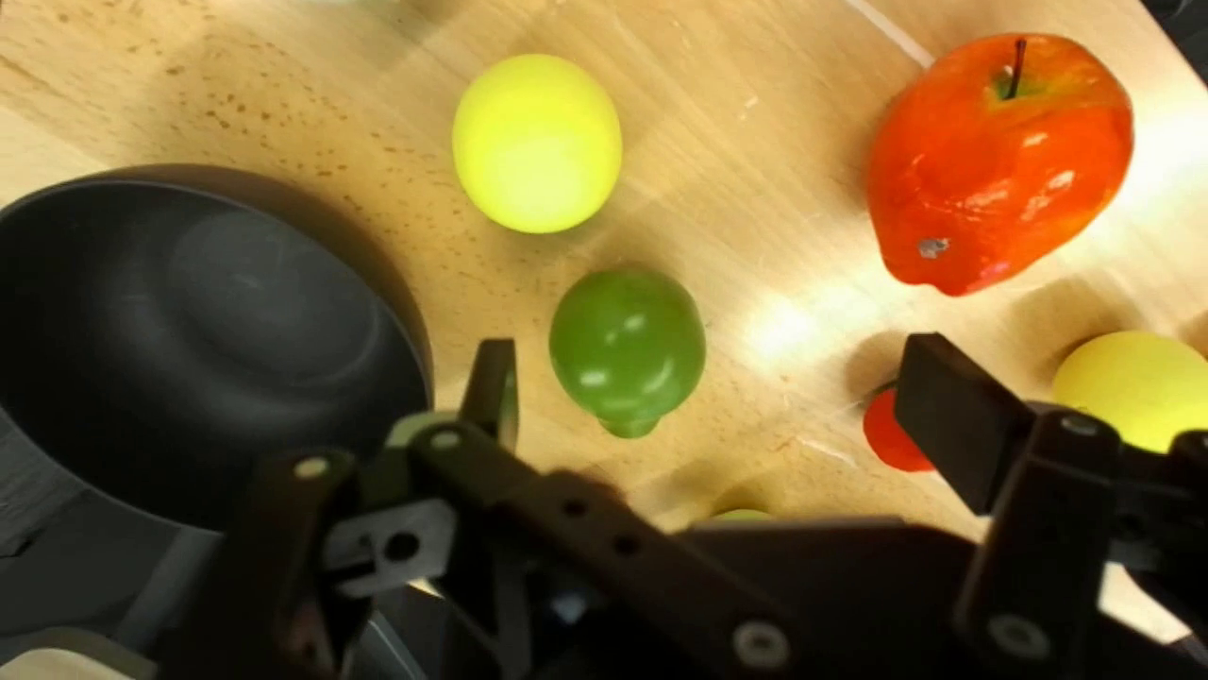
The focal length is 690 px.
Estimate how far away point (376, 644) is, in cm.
119.4
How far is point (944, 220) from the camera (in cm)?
22.1
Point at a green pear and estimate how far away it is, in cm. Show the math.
Position in the image: (628, 350)
Endpoints: (571, 287), (684, 399)
Span in pixels = √((684 - 571)² + (399 - 287)²) = 159 px
True span ≈ 6.2 cm
Depth = focal length × true span / span in pixels = 690 × 6.2 / 159 = 26.9 cm
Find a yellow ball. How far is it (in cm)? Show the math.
Position in the image: (539, 144)
Endpoints: (536, 54), (536, 233)
Span in pixels = 233 - 54 = 179 px
True span ≈ 5.4 cm
Depth = focal length × true span / span in pixels = 690 × 5.4 / 179 = 20.8 cm
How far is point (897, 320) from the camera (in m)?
0.309
